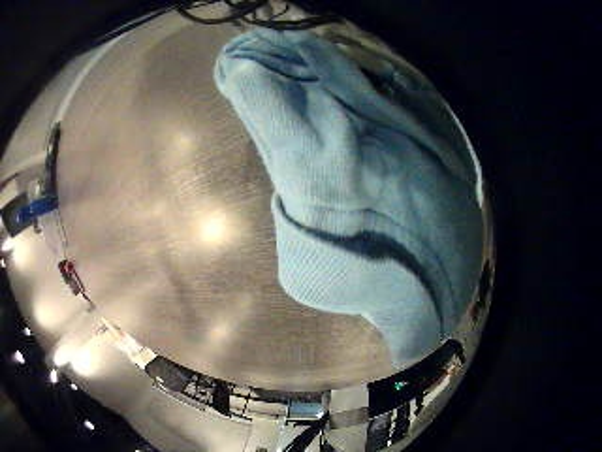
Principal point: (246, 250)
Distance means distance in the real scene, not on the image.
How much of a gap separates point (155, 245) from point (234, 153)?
9.4 centimetres

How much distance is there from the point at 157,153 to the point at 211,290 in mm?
108

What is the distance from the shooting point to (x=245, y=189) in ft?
0.225

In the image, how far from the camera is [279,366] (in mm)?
131

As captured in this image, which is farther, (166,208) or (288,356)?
(288,356)

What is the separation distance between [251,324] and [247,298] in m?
0.030

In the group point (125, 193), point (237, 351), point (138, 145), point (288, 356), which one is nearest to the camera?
point (138, 145)

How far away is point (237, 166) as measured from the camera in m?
0.065

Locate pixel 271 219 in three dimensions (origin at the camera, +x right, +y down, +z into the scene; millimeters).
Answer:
(14, -16, 71)

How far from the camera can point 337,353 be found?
0.098m

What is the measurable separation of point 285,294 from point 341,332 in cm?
6.1

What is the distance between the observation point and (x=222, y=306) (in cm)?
11.0

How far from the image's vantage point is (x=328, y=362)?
0.354ft

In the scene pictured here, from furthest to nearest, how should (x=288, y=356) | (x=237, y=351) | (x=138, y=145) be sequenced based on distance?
1. (x=237, y=351)
2. (x=288, y=356)
3. (x=138, y=145)

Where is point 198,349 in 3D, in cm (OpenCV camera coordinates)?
(-6.6, 14.1, 17.0)

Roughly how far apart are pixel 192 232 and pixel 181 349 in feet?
0.729

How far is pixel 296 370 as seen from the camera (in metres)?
0.128

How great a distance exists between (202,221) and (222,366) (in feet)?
0.704

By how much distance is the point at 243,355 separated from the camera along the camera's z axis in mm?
138

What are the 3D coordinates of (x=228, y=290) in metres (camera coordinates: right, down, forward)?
(-0.012, 0.030, 0.101)

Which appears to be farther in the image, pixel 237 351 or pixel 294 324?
pixel 237 351

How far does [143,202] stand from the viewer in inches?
3.63
